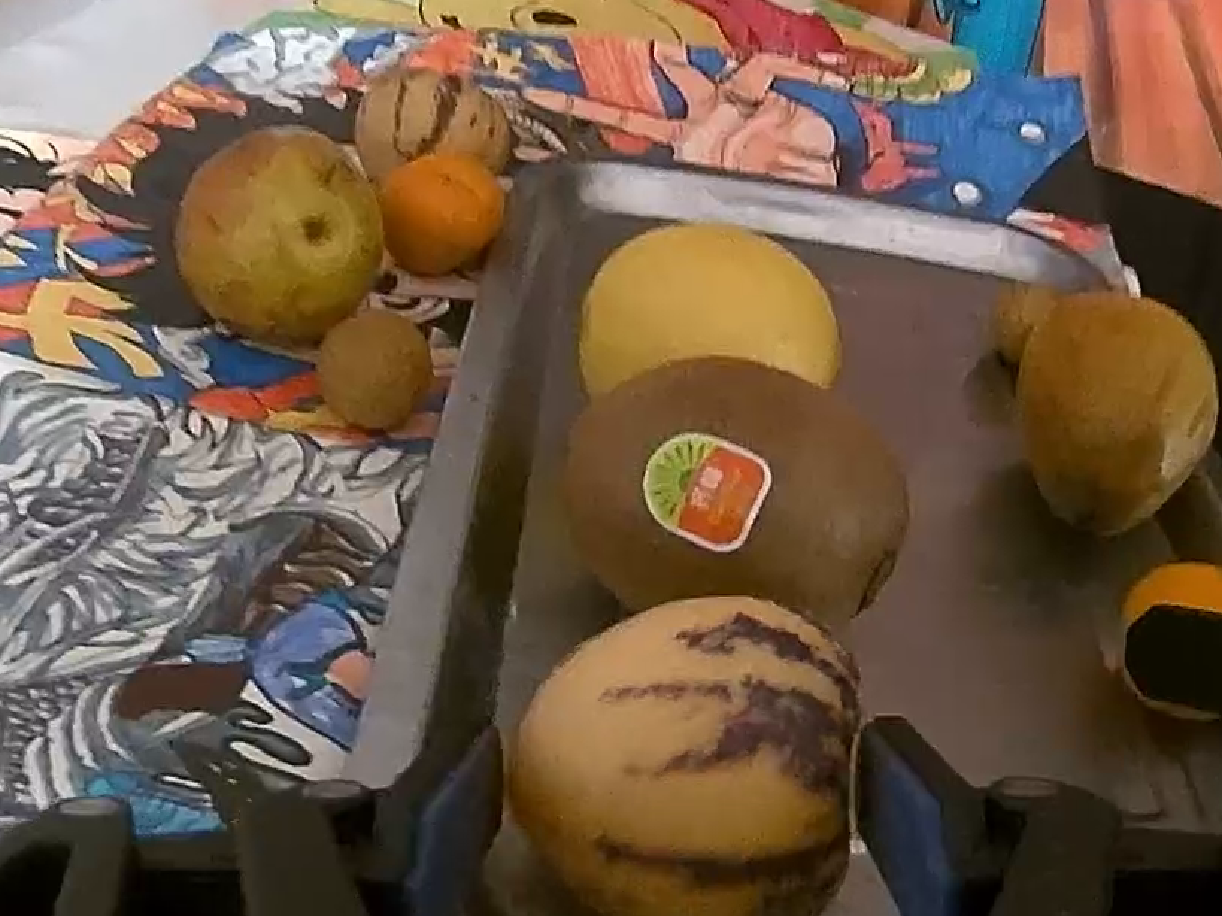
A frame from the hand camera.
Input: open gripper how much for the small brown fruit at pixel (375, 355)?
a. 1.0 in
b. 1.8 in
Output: a
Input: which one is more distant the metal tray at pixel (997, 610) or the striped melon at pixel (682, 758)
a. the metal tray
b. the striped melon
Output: a
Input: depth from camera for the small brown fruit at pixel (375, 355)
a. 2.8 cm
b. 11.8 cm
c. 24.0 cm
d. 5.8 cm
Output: c
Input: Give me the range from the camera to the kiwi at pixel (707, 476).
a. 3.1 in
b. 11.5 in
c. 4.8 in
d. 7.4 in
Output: d
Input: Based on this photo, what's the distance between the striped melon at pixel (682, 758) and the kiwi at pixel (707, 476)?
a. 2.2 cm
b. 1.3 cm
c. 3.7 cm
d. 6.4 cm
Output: d
